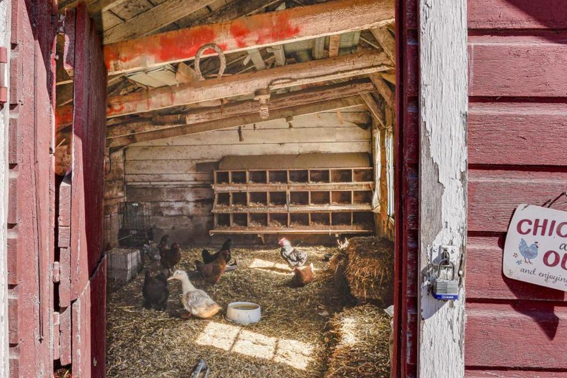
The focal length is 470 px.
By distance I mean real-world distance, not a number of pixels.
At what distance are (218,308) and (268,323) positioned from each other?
742 mm

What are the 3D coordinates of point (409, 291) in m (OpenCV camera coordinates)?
(0.40, 0.33, 1.61)

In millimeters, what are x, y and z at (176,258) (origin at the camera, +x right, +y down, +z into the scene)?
(-1856, 1198, 7869)

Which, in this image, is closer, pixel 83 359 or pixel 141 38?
pixel 83 359

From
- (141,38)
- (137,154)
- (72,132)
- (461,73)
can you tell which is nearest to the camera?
(461,73)

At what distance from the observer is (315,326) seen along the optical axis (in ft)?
19.9

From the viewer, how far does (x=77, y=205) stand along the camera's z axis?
6.48 ft

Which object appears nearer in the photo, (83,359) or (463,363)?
(463,363)

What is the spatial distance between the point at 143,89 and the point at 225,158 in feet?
13.7

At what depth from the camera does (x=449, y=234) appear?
1556 mm

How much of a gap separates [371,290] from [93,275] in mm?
4586

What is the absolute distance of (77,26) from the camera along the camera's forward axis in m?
2.01

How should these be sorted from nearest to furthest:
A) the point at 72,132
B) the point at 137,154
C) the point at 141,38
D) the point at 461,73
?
the point at 461,73 → the point at 72,132 → the point at 141,38 → the point at 137,154

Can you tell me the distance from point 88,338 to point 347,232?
776 centimetres

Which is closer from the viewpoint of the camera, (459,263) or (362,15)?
(459,263)

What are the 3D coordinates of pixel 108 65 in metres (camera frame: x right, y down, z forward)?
(-1.35, -0.95, 3.41)

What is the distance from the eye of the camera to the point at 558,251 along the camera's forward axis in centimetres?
161

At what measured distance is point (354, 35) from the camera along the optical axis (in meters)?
5.59

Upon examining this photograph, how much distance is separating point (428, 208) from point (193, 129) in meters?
8.11

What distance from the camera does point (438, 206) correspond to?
5.10 ft

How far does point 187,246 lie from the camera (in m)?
10.0

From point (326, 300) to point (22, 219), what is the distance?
5740 mm

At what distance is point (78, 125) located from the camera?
2.01 m
